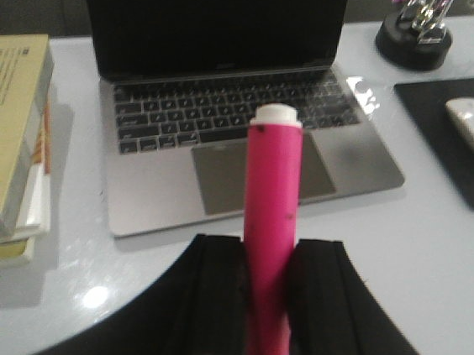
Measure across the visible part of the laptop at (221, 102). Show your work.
Physical span ≈ 30.1 cm
Endpoints: (102, 115), (350, 90)
Span in the image = √((350 - 102)² + (115 - 90)²) = 249 px
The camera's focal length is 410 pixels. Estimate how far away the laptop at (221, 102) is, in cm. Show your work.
Depth = focal length · physical span / span in the image = 410 · 30.1 / 249 = 49.6 cm
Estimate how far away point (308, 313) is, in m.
0.084
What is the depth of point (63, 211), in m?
0.378
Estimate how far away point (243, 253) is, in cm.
10.9
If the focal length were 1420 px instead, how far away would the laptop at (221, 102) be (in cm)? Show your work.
Depth = focal length · physical span / span in the image = 1420 · 30.1 / 249 = 171.7 cm
